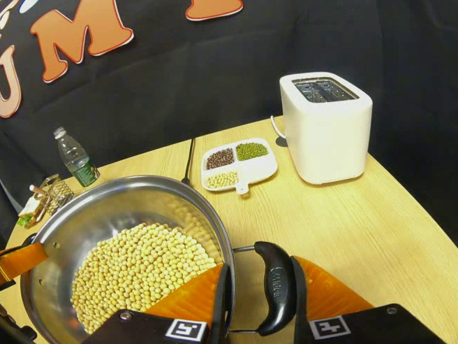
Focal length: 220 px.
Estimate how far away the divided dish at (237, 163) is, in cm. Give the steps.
Physical size ≈ 15.6 cm
Edge pixels: (200, 178), (275, 159)
Size in pixels = √((275 - 200)² + (178 - 159)²) = 77 px
Distance = focal length · physical size / size in pixels = 220 · 15.6 / 77 = 44.6 cm
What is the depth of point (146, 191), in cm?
24.2
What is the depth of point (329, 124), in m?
0.275
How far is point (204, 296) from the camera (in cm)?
9.7
